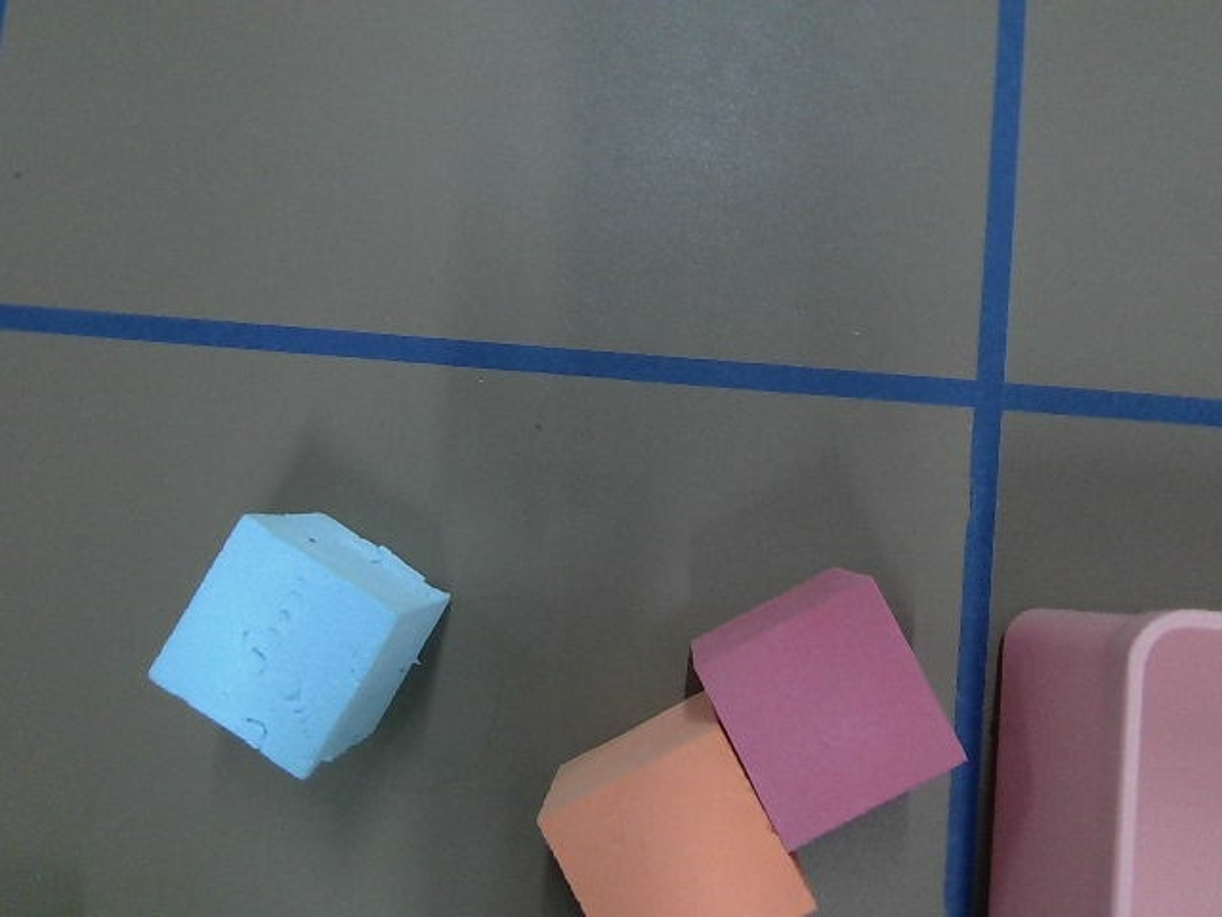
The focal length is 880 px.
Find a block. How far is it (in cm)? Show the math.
Location: (294, 644)
Edge pixels: (237, 735), (360, 539)
Apparent span = √((360 - 237)² + (735 - 539)²) = 231 px
True span ≈ 7.7 cm
Distance = focal length · true span / apparent span = 880 · 7.7 / 231 = 29.3 cm
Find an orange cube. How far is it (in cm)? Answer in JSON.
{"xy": [655, 826], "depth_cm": 26.7}
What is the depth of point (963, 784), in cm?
32.4
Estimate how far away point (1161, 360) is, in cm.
33.9
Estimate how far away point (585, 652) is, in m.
0.342
